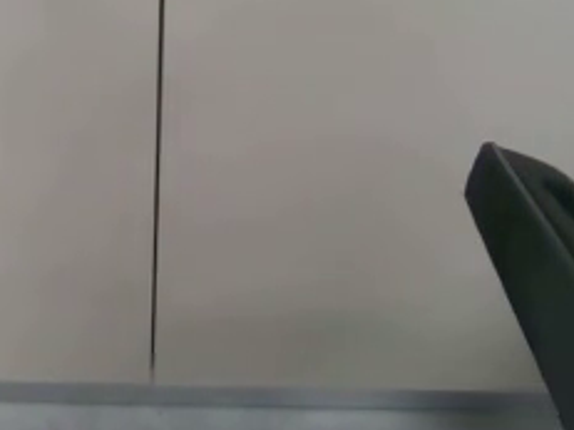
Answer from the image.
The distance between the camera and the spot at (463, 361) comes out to 70.9 cm.
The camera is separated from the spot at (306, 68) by 47.9 cm.
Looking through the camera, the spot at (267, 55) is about 46.8 cm away.
